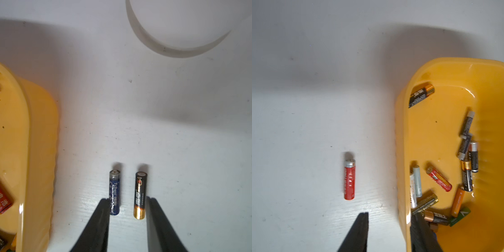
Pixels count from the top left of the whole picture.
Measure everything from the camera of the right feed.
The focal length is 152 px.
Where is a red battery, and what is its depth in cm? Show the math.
Position in the image: (349, 179)
Edge pixels: (349, 200), (350, 159)
Size in pixels = √((350 - 349)² + (200 - 159)²) = 41 px
Actual size ≈ 4.9 cm
Depth = focal length · actual size / size in pixels = 152 · 4.9 / 41 = 18.2 cm
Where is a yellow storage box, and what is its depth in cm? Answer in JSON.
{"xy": [438, 131], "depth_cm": 23.1}
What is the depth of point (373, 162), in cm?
20.9
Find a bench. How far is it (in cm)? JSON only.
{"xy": [270, 117], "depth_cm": 17.1}
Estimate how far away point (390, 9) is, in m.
0.196
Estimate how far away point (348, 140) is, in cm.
19.7
